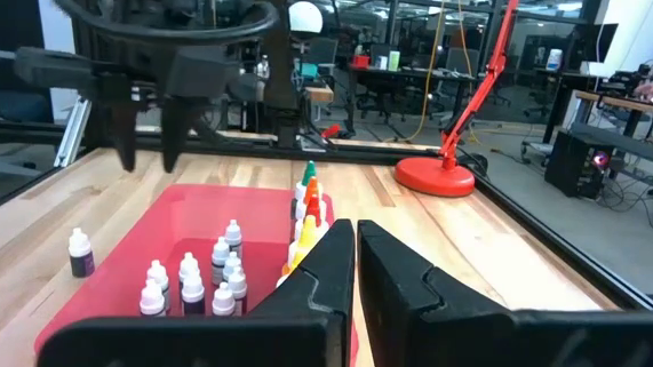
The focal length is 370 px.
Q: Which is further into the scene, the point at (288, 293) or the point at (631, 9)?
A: Probably the point at (631, 9).
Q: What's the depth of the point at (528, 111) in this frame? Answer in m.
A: Estimated at 4.27 m.
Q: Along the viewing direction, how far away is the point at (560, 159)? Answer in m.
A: About 3.21 m.
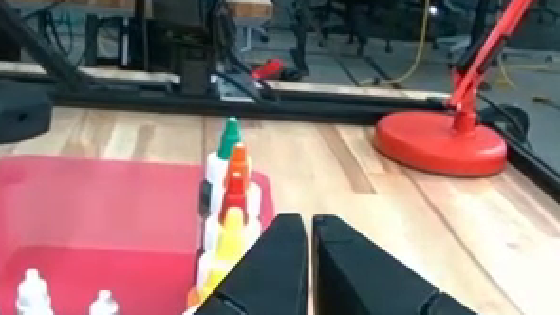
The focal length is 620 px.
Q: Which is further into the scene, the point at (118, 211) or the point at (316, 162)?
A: Probably the point at (316, 162).
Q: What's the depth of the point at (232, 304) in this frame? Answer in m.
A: Estimated at 0.07 m.
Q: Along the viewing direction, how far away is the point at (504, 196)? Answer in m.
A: About 0.63 m.
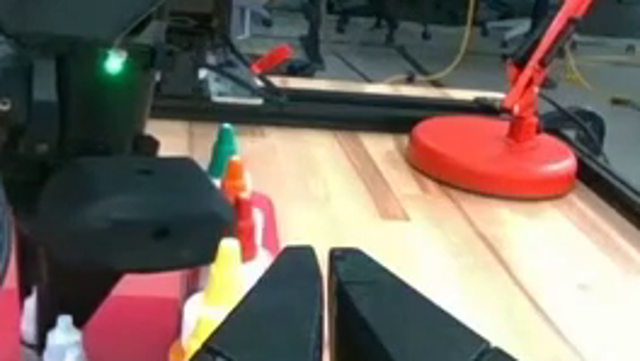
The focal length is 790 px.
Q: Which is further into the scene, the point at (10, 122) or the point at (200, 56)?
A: Probably the point at (200, 56).
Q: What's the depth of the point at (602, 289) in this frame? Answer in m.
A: Estimated at 0.54 m.
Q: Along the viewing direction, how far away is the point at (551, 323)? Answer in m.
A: About 0.49 m.
